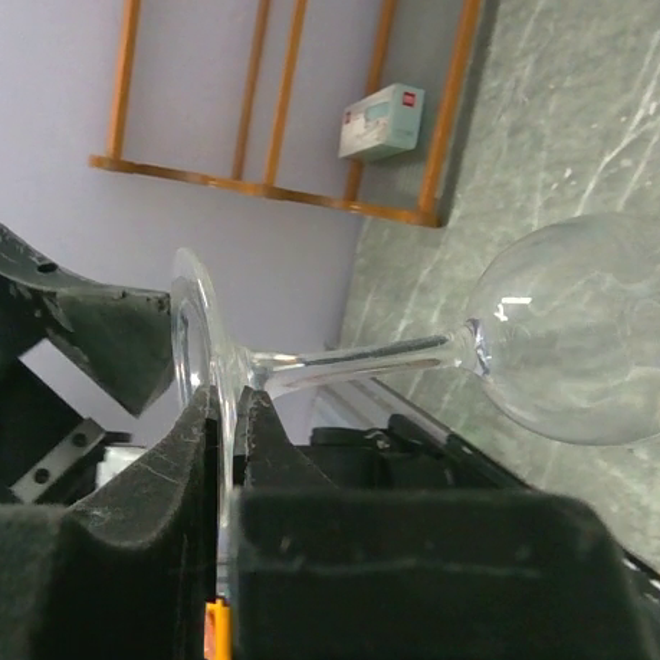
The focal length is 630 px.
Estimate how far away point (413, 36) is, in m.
0.625
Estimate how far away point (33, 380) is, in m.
0.249
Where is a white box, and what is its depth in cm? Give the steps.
Location: (378, 133)
Edge pixels: (376, 159), (385, 87)
Size in the image = √((385 - 376)² + (159 - 87)²) = 73 px
Physical size ≈ 6.6 cm
Distance = focal length × physical size / size in the image = 630 × 6.6 / 73 = 57.0 cm
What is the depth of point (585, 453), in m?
0.385
